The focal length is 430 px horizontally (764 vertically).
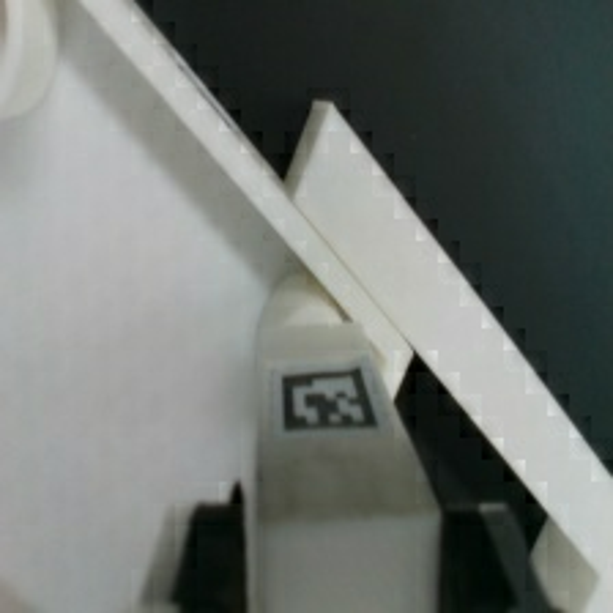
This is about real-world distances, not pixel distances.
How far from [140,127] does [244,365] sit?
5.9 cm

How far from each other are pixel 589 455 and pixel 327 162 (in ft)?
0.39

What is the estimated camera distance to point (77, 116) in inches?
5.56

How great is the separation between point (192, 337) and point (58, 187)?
0.05 m

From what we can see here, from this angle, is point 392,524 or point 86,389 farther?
point 86,389

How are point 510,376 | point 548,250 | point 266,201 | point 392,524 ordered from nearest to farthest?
point 392,524 → point 266,201 → point 510,376 → point 548,250

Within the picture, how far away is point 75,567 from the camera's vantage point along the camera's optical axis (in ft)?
0.54

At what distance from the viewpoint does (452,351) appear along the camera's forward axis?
146mm

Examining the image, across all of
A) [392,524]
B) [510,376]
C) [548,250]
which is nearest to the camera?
[392,524]

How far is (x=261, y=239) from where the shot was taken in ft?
0.52

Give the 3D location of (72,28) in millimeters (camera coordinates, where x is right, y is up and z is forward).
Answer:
(-75, 49, 137)

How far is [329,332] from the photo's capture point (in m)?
0.13

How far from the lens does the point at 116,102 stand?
14.2 cm

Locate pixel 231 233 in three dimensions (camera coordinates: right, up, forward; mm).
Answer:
(-29, 14, 155)

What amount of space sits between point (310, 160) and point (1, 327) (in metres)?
0.11

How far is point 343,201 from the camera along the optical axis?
5.22 inches

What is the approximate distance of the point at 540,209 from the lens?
0.585ft

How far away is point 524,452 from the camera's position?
6.18 inches

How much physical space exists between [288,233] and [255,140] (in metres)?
0.03

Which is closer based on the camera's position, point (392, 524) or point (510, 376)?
point (392, 524)

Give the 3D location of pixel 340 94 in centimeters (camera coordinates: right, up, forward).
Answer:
(1.1, 4.3, 15.8)

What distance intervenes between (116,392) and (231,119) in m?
0.07

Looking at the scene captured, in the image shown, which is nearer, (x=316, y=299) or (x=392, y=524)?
(x=392, y=524)
